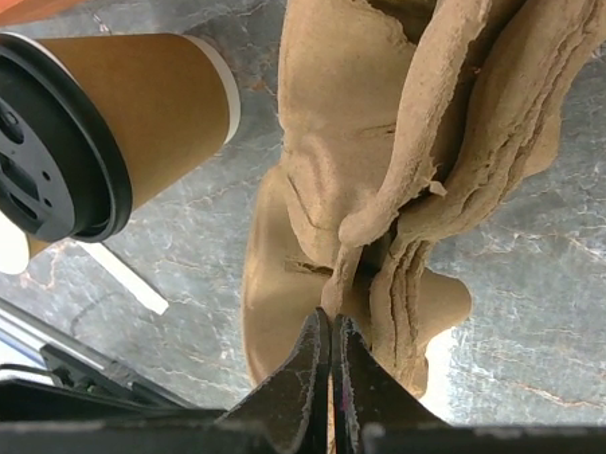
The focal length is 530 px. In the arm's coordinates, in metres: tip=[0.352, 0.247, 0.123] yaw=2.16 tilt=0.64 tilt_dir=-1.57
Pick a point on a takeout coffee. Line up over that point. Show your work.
Takeout coffee: pixel (148, 97)
Going straight down, the gripper lands at: (466, 191)
Offset right in the picture ≈ -0.120 m
Offset up in the picture ≈ 0.040 m
Picture right, in the arm's axes = (cos(yaw), sin(yaw)) = (cos(2.16), sin(2.16)) = (-0.556, 0.831)
Picture up, in the arm's axes = (-sin(yaw), cos(yaw)) = (-0.831, -0.556)
Move = offset right × picture right + offset up × picture up = -0.120 × (-0.556, 0.831) + 0.040 × (-0.831, -0.556) = (0.033, -0.122) m
Goal = tip + move = (0.352, 0.247) + (0.033, -0.122) = (0.385, 0.125) m
Length of the move = √(0.033² + (-0.122)²) = 0.126 m
Already lined up (within 0.02 m)? 0.126 ≥ 0.02, so no
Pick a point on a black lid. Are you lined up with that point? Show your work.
Black lid: pixel (40, 130)
Going straight down, the gripper lands at: (466, 191)
Offset right in the picture ≈ -0.124 m
Offset up in the picture ≈ 0.037 m
Picture right, in the arm's axes = (cos(yaw), sin(yaw)) = (cos(2.16), sin(2.16)) = (-0.556, 0.831)
Picture up, in the arm's axes = (-sin(yaw), cos(yaw)) = (-0.831, -0.556)
Move = offset right × picture right + offset up × picture up = -0.124 × (-0.556, 0.831) + 0.037 × (-0.831, -0.556) = (0.038, -0.124) m
Goal = tip + move = (0.352, 0.247) + (0.038, -0.124) = (0.390, 0.123) m
Length of the move = √(0.038² + (-0.124)²) = 0.130 m
Lined up (within 0.02 m)? 0.130 ≥ 0.02, so no
